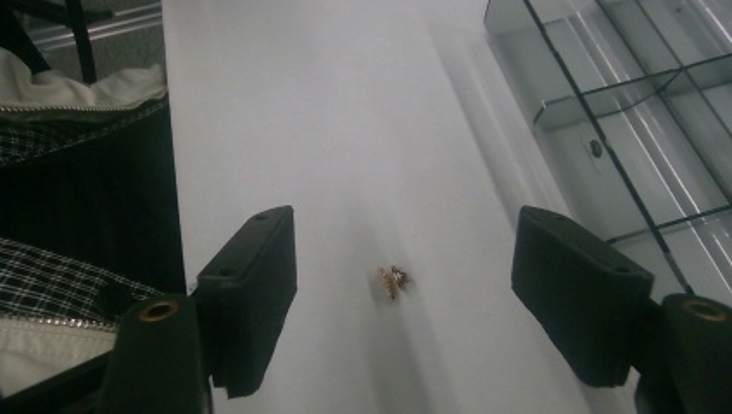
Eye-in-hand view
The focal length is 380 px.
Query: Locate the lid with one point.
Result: I'd need a view that shows the lid, and this one doesn't.
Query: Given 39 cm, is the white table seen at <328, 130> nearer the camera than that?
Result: Yes
